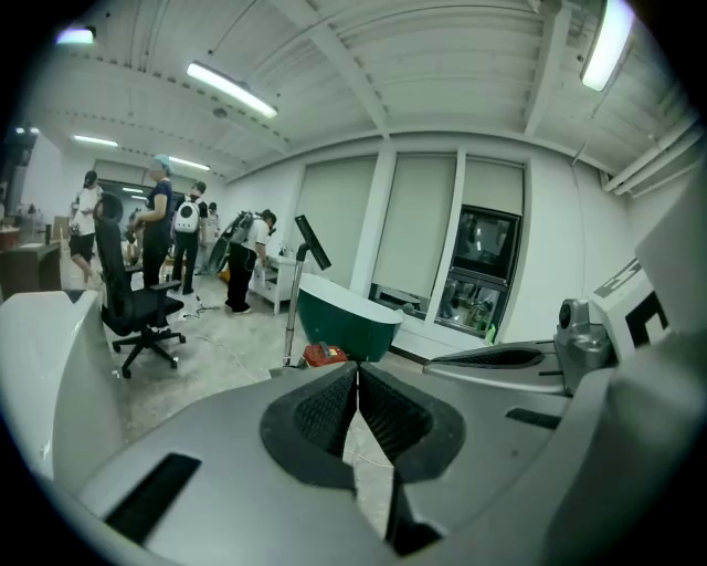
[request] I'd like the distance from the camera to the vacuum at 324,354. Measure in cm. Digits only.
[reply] 90.0
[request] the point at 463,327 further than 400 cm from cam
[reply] no
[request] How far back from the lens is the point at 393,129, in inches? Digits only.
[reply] 65.4
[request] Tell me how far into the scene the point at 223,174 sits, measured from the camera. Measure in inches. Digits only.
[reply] 147.7
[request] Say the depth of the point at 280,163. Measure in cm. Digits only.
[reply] 300.2
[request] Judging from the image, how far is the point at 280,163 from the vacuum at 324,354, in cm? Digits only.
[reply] 391.6
